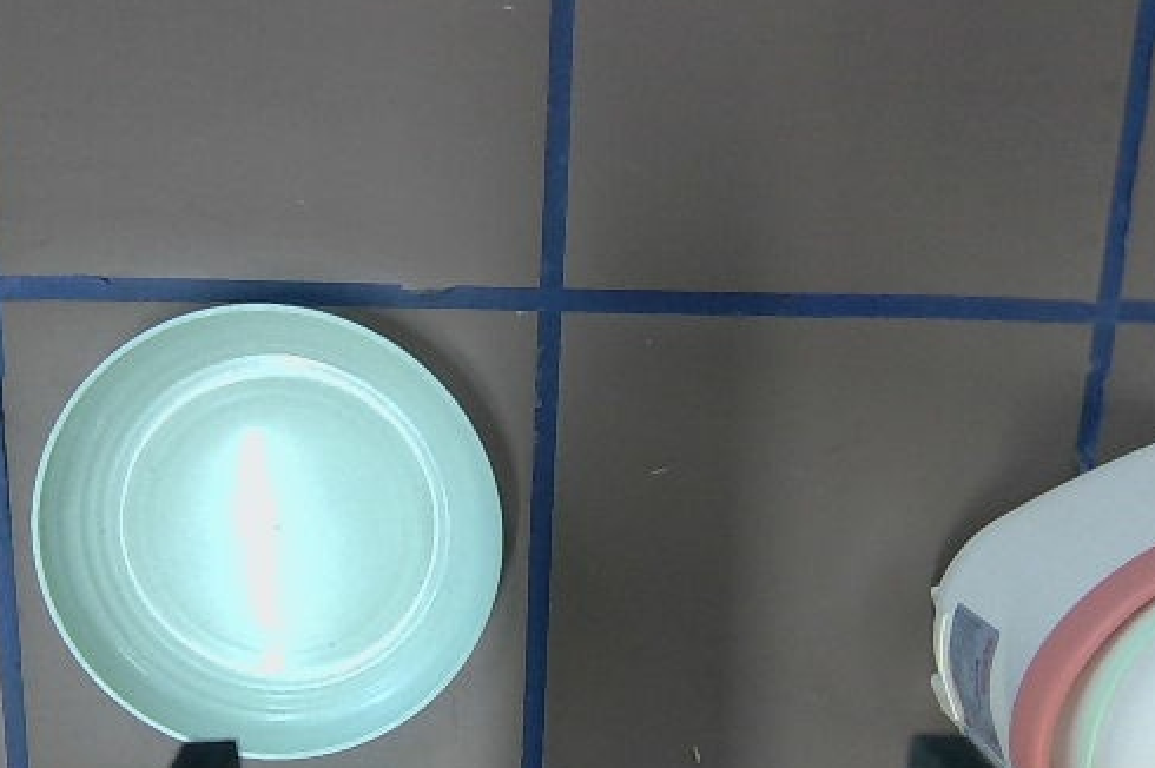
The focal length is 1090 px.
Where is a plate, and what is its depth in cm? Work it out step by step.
Pixel: (260, 524)
Edge pixels: (36, 469), (499, 591)
Apparent size = sqrt((499 - 36)^2 + (591 - 469)^2) = 479 px
True size ≈ 20.9 cm
Depth = focal length * true size / apparent size = 1090 * 20.9 / 479 = 47.6 cm
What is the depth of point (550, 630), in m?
0.500
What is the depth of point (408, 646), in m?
0.495
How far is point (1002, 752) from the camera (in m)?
0.384
